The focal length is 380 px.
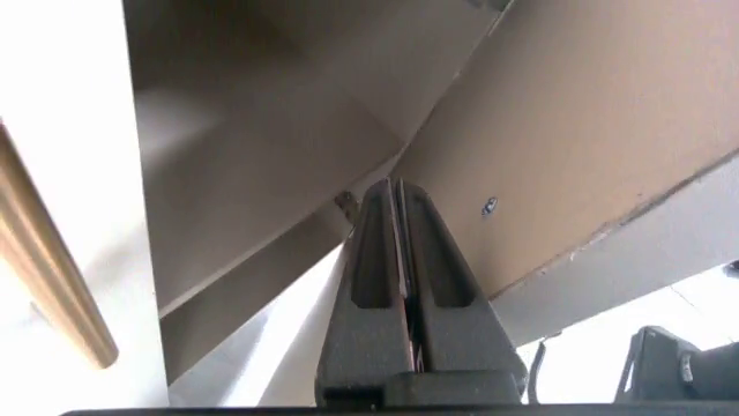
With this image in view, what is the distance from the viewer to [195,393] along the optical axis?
60.1cm

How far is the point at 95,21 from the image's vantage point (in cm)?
8.3
